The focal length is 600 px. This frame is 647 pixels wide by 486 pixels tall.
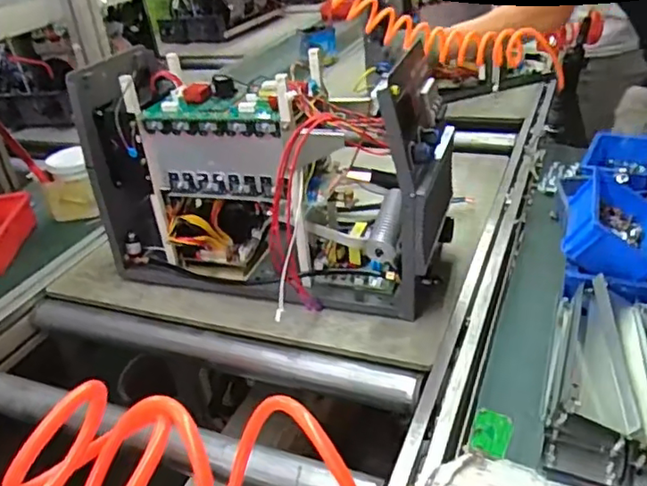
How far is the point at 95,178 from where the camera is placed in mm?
824

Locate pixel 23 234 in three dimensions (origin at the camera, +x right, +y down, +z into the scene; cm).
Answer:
(-51.7, -1.4, 103.0)

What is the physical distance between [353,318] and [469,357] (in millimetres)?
159

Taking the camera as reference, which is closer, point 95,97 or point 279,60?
point 95,97

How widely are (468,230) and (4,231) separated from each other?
0.75 metres

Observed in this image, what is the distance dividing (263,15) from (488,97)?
4.678 feet

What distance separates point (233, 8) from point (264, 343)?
6.288ft

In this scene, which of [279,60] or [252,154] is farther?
[279,60]

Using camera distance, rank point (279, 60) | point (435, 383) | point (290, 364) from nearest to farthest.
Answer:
point (435, 383) → point (290, 364) → point (279, 60)

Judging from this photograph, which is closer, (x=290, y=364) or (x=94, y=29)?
(x=290, y=364)

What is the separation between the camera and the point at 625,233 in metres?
0.70

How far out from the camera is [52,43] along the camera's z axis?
156.1 centimetres

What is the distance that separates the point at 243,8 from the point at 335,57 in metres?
0.78

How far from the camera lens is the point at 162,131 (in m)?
0.79

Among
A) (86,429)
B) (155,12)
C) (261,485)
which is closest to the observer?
(86,429)

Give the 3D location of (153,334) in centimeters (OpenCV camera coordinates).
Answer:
(-23.5, 12.6, 82.5)

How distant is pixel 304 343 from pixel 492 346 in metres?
0.22

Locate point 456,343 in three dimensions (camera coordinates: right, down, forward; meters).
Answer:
(0.157, 0.119, 0.713)

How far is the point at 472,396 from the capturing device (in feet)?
2.02

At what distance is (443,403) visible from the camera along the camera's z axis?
24.90 inches

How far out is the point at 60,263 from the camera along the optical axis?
0.98 meters

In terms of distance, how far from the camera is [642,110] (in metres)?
1.15

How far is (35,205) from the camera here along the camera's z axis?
1098 millimetres
